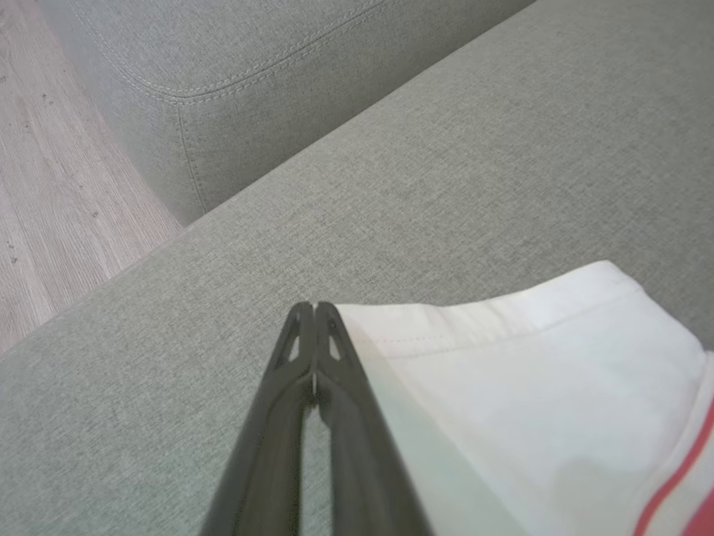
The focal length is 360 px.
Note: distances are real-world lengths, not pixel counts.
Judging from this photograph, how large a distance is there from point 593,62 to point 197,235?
0.250m

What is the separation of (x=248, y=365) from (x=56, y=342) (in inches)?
4.42

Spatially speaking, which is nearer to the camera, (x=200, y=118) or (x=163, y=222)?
(x=200, y=118)

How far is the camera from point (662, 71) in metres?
0.220

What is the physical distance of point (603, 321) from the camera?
150 millimetres

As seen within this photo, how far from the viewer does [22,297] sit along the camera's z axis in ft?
1.779

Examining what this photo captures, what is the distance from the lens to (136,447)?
0.143 metres

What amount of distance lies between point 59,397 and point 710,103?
36.9 centimetres

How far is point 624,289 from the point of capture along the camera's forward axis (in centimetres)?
16.0

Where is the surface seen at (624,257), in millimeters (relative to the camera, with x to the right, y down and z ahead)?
(117, -4, 171)

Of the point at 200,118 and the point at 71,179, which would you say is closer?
the point at 200,118

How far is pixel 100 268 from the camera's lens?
1.862 ft

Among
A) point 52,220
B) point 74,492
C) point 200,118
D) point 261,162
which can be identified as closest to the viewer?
point 74,492

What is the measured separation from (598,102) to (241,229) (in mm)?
205

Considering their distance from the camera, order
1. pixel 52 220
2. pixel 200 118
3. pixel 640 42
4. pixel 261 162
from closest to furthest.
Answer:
pixel 640 42, pixel 200 118, pixel 261 162, pixel 52 220

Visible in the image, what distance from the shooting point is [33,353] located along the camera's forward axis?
0.170m

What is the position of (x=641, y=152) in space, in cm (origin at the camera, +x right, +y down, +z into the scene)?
(14.1, -5.7, 19.5)

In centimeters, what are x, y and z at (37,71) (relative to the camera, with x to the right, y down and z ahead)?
(-71.6, -44.7, 72.9)

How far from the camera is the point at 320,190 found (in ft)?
0.655

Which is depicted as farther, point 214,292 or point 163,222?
point 163,222

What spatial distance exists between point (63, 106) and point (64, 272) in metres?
0.394

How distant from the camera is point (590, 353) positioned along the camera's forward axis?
0.468ft

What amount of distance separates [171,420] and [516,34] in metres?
0.304
